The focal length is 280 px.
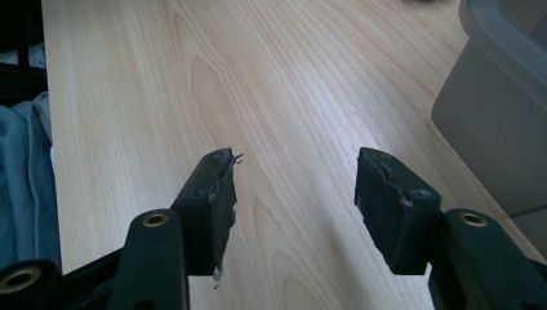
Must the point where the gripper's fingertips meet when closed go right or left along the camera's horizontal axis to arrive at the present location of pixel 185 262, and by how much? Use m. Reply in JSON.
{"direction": "left", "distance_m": 0.028}

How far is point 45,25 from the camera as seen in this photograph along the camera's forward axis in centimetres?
27.4

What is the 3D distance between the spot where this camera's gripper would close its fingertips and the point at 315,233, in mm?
58

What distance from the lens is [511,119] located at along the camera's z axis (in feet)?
0.367

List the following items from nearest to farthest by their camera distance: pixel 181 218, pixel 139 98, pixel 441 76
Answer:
pixel 181 218 → pixel 441 76 → pixel 139 98

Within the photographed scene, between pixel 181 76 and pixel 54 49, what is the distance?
0.141 m

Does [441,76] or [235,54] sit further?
[235,54]

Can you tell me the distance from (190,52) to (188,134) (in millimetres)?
76

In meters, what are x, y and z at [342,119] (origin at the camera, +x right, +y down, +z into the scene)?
(0.044, -0.022, 0.179)

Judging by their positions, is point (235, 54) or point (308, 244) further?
point (235, 54)

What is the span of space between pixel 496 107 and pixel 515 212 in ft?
0.183

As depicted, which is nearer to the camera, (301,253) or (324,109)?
(301,253)

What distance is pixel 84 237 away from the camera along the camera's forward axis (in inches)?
7.03

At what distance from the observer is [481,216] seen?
0.219 feet

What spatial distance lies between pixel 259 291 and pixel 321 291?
0.107 ft

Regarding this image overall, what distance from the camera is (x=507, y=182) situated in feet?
0.424

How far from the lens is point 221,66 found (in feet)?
0.701

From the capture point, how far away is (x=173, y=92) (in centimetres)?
21.2

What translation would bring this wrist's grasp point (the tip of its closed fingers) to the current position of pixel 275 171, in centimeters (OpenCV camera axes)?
(-0.7, 0.4, 6.1)

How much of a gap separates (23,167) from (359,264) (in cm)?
24.9

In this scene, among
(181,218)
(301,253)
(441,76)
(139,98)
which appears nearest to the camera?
(181,218)

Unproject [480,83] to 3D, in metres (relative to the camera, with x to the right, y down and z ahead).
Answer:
(0.089, -0.031, 0.120)

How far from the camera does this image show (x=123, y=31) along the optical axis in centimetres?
25.0

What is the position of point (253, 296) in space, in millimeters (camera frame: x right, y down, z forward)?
(-10, 75, 148)

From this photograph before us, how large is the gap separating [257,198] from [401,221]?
0.106 meters

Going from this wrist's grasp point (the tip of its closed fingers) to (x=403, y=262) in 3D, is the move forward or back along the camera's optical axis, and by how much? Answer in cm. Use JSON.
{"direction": "back", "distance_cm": 3.8}

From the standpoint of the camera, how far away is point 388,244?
0.260 ft
